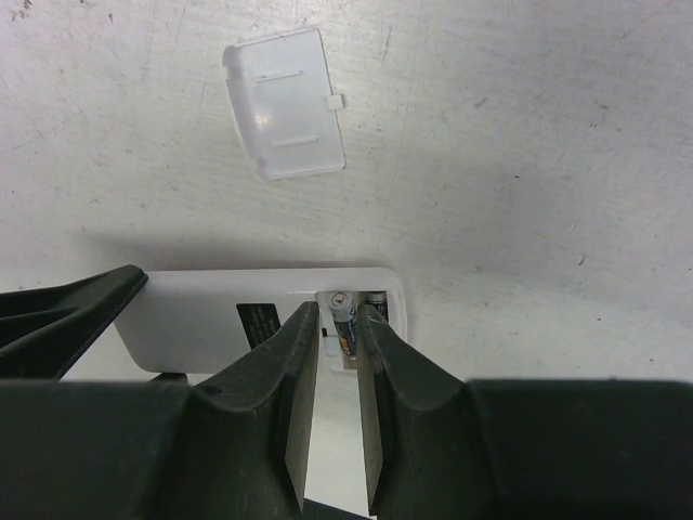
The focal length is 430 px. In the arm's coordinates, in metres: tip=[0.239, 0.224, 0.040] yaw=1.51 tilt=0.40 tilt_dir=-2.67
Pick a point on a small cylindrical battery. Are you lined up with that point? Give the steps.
Small cylindrical battery: at (342, 309)
Spot straight below the gripper: (346, 284)
Offset right in the image ≈ -0.001 m
Offset up in the image ≈ -0.008 m
Image right, in the arm's axes = (cos(yaw), sin(yaw)) = (cos(1.51), sin(1.51)) = (0.061, 0.998)
Image up, in the arm's axes = (-sin(yaw), cos(yaw)) = (-0.998, 0.061)
Move = offset right * image right + offset up * image up = -0.001 * (0.061, 0.998) + (-0.008) * (-0.998, 0.061) = (0.008, -0.001) m
Target = tip + move = (0.239, 0.224) + (0.008, -0.001) = (0.247, 0.223) m
Distance to move = sqrt(0.008^2 + (-0.001)^2) = 0.008 m
Lined up (within 0.02 m)? 0.008 < 0.02, so yes
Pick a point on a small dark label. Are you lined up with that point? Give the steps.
Small dark label: at (258, 316)
Spot straight below the gripper: (346, 284)
Offset right in the image ≈ -0.037 m
Offset up in the image ≈ -0.019 m
Image right, in the arm's axes = (cos(yaw), sin(yaw)) = (cos(1.51), sin(1.51)) = (0.061, 0.998)
Image up, in the arm's axes = (-sin(yaw), cos(yaw)) = (-0.998, 0.061)
Move = offset right * image right + offset up * image up = -0.037 * (0.061, 0.998) + (-0.019) * (-0.998, 0.061) = (0.017, -0.038) m
Target = tip + move = (0.239, 0.224) + (0.017, -0.038) = (0.256, 0.186) m
Distance to move = sqrt(0.017^2 + (-0.038)^2) = 0.042 m
Lined up (within 0.02 m)? 0.042 >= 0.02, so no
